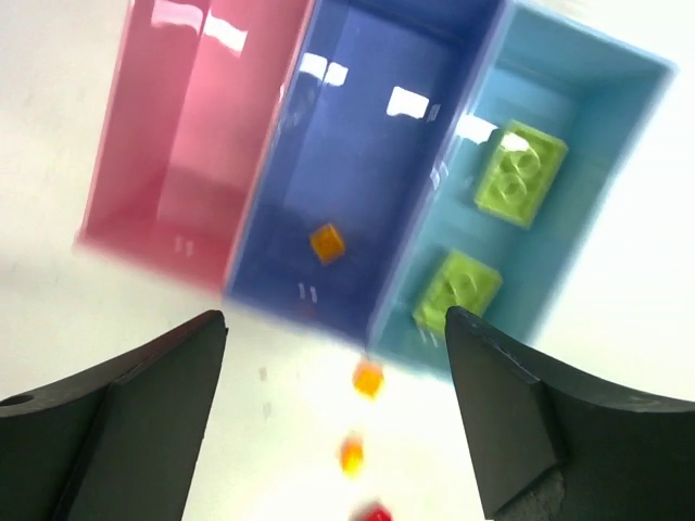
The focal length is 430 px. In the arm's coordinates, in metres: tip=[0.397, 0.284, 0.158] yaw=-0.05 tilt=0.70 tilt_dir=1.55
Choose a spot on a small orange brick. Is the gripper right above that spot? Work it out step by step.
Small orange brick: pixel (327, 241)
Where the gripper would land: (347, 261)
Offset right in the picture ≈ -0.012 m
Offset up in the picture ≈ 0.013 m
Picture right, in the arm's axes = (cos(yaw), sin(yaw)) = (cos(-0.05), sin(-0.05)) = (0.999, -0.050)
Picture up, in the arm's axes = (-sin(yaw), cos(yaw)) = (0.050, 0.999)
Move = offset right * picture right + offset up * picture up = -0.012 * (0.999, -0.050) + 0.013 * (0.050, 0.999) = (-0.011, 0.014) m
New position = tip + move = (0.397, 0.284) + (-0.011, 0.014) = (0.386, 0.298) m
Distance to move = sqrt((-0.011)^2 + 0.014^2) = 0.018 m
Lined up (within 0.02 m)? 0.018 < 0.02, so yes
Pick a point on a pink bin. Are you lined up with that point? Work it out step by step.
Pink bin: pixel (203, 67)
Where the gripper would land: (347, 261)
Offset right in the picture ≈ -0.081 m
Offset up in the picture ≈ 0.114 m
Picture right, in the arm's axes = (cos(yaw), sin(yaw)) = (cos(-0.05), sin(-0.05)) = (0.999, -0.050)
Picture up, in the arm's axes = (-sin(yaw), cos(yaw)) = (0.050, 0.999)
Move = offset right * picture right + offset up * picture up = -0.081 * (0.999, -0.050) + 0.114 * (0.050, 0.999) = (-0.075, 0.118) m
New position = tip + move = (0.397, 0.284) + (-0.075, 0.118) = (0.322, 0.402) m
Distance to move = sqrt((-0.075)^2 + 0.118^2) = 0.140 m
Lined up (within 0.02 m)? 0.140 >= 0.02, so no
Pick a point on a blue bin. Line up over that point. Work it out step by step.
Blue bin: pixel (387, 76)
Where the gripper would land: (347, 261)
Offset right in the picture ≈ 0.025 m
Offset up in the picture ≈ 0.106 m
Picture right, in the arm's axes = (cos(yaw), sin(yaw)) = (cos(-0.05), sin(-0.05)) = (0.999, -0.050)
Picture up, in the arm's axes = (-sin(yaw), cos(yaw)) = (0.050, 0.999)
Move = offset right * picture right + offset up * picture up = 0.025 * (0.999, -0.050) + 0.106 * (0.050, 0.999) = (0.030, 0.105) m
New position = tip + move = (0.397, 0.284) + (0.030, 0.105) = (0.427, 0.389) m
Distance to move = sqrt(0.030^2 + 0.105^2) = 0.109 m
Lined up to begin with (within 0.02 m)? 0.109 >= 0.02, so no
